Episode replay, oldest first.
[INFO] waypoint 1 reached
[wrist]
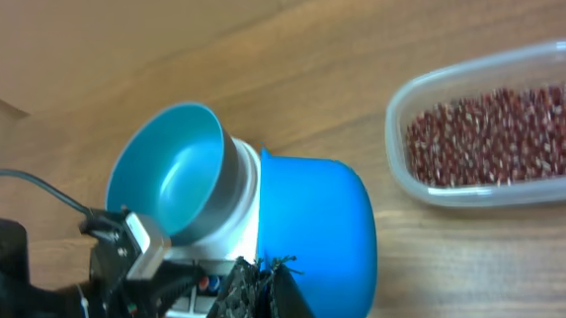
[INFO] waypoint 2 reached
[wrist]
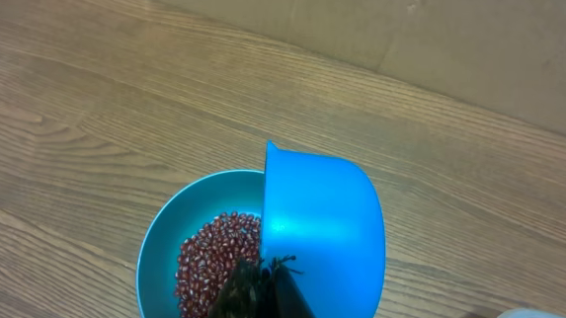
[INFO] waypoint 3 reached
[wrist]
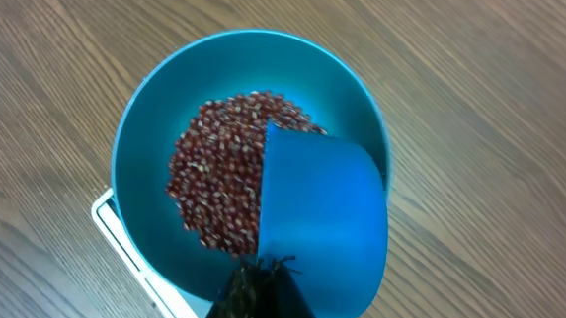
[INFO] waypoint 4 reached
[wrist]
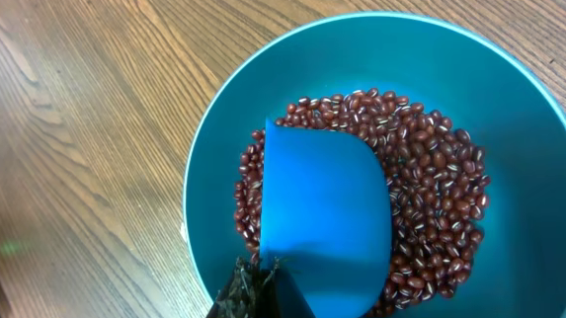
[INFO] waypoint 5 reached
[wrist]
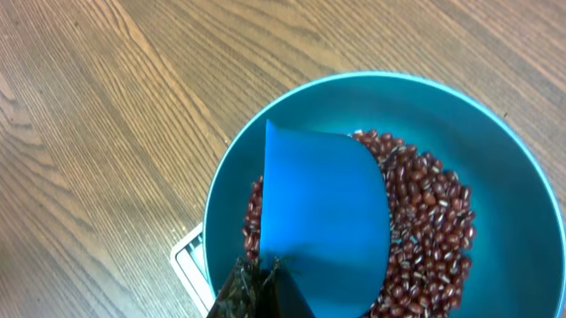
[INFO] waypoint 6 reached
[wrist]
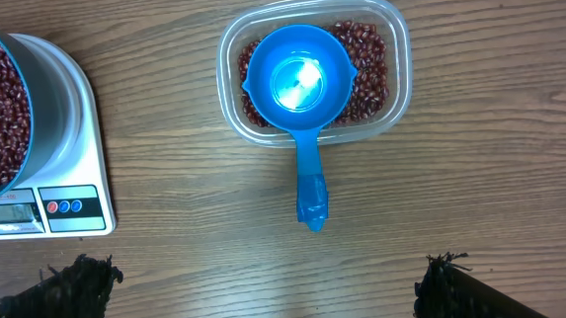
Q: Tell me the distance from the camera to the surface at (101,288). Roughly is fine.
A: 9cm.
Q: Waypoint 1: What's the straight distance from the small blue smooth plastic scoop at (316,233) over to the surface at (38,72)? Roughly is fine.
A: 86cm.
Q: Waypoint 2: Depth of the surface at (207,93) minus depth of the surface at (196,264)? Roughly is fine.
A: 15cm.
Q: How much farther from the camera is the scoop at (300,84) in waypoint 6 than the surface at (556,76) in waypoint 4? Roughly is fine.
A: 10cm.
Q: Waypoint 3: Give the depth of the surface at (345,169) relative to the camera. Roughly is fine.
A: 12cm.
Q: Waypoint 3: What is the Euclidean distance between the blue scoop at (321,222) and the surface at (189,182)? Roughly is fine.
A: 15cm.
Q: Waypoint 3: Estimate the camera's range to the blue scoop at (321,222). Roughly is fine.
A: 11cm.
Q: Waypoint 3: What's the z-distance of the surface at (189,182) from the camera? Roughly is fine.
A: 23cm.
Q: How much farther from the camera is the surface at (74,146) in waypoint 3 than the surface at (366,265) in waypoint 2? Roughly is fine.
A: 19cm.
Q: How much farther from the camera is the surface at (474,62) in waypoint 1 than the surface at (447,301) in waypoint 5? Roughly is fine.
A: 8cm.
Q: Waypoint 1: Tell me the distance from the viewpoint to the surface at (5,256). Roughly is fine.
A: 19cm.
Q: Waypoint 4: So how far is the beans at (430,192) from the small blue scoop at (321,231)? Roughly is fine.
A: 10cm.
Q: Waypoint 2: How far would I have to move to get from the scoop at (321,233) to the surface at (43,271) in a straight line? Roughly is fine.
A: 36cm.
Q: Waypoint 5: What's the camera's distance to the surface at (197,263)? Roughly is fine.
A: 26cm.
